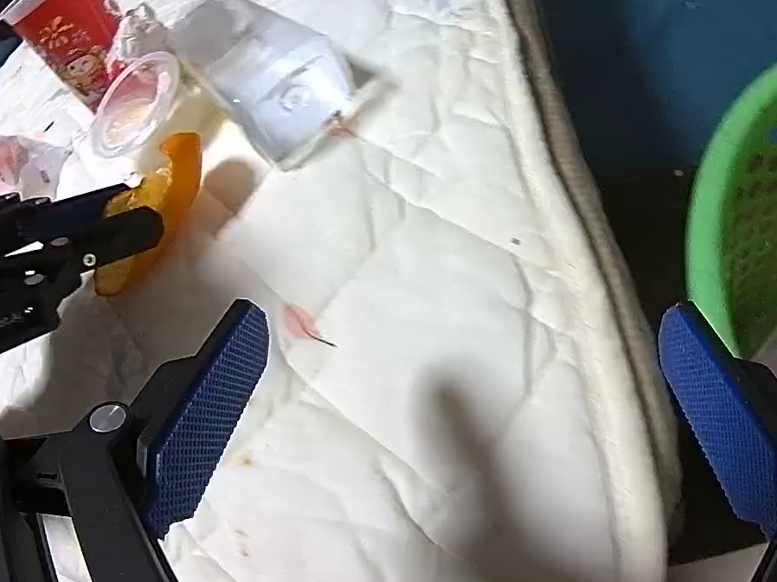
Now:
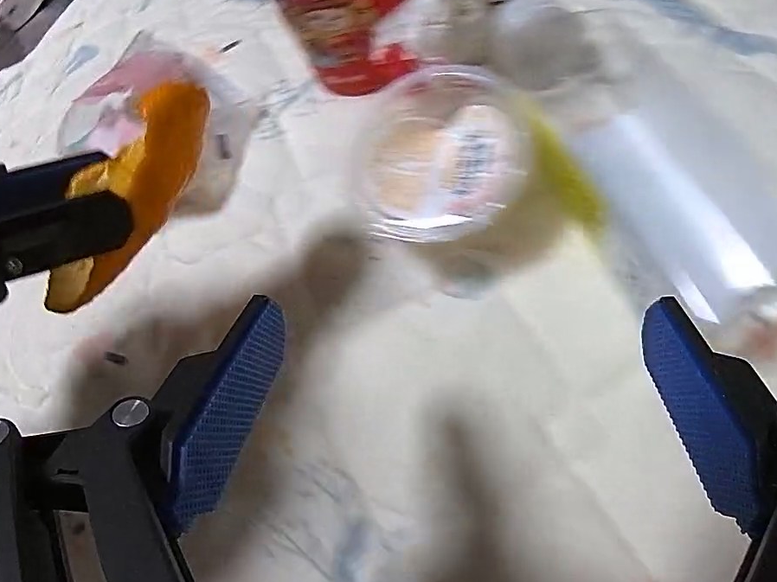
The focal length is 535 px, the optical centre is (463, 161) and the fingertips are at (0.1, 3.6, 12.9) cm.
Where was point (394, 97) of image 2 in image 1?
[117, 90]
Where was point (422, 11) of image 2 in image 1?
[121, 33]
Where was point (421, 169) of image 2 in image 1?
[135, 123]
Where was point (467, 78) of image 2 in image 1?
[150, 61]
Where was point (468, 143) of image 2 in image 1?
[156, 97]
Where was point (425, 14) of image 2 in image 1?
[122, 34]
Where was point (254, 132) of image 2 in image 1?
[65, 164]
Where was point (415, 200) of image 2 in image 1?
[127, 135]
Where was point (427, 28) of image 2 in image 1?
[125, 42]
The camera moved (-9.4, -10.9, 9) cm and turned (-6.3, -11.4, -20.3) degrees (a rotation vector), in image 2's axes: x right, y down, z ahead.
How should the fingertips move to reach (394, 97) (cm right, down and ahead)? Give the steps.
Same point in image 1: (117, 90)
Lens distortion: too large to triangulate
Depth by eye ~ 20.3 cm
Right of the camera = (x - centre x) * depth / focal length = (394 - 463) * 20.3 / 535 = -2.6 cm
Down from the camera = (y - centre y) * depth / focal length = (97 - 161) * 20.3 / 535 = -2.4 cm
From the fingertips = (right, down, depth) - fingertips = (-2.6, -2.4, 20.3) - (0.1, 3.6, 12.9) = (-2.7, -6.0, 7.4) cm
Is that point where the fingertips would close? no
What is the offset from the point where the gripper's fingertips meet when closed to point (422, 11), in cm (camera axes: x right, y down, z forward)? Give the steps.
Same point in image 1: (121, 33)
Lens distortion: too large to triangulate
Depth by eye ~ 20.3 cm
Right of the camera ~ -1.6 cm
Down from the camera ~ -5.9 cm
From the fingertips = (right, down, depth) - fingertips = (-1.6, -5.9, 20.3) - (0.1, 3.6, 12.9) = (-1.7, -9.5, 7.4) cm
Is that point where the fingertips would close? no
